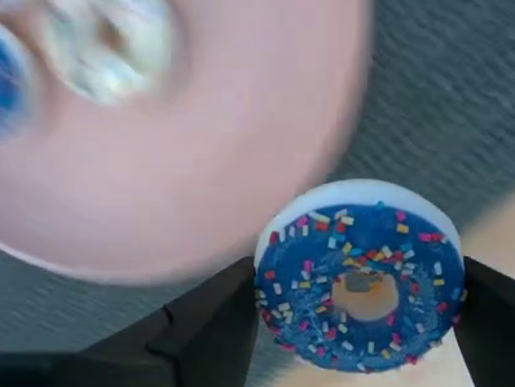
<question>Swinging the camera to the left, is the pink plate at x=132, y=192 lost from view earlier or later than the middle of the current shot? Answer in JSON.</question>
<answer>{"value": "later"}</answer>
<question>Between the blue donut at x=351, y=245 and the image centre, which has the smaller pixel x-coordinate, the centre or the object? Answer in JSON.</question>
<answer>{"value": "the centre"}</answer>
<question>If the camera pans steadily, which direction, left or right, makes the blue donut drop out of view soonest? Answer in JSON.</question>
<answer>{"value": "left"}</answer>
